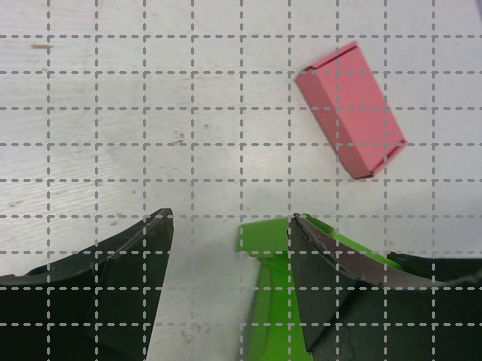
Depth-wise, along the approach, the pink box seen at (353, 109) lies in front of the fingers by 0.171 m.
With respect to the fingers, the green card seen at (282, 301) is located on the right.
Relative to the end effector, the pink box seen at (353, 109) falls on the right.
